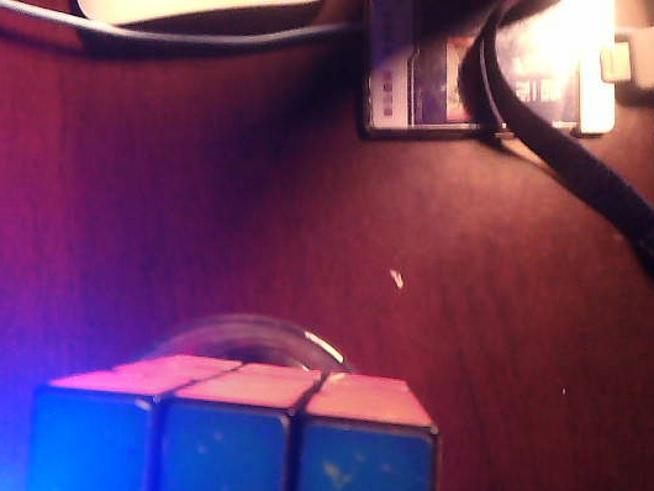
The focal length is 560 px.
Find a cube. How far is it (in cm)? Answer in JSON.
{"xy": [369, 437], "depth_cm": 7.5}
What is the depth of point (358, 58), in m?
0.24
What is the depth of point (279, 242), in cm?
24.0
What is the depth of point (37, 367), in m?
0.24
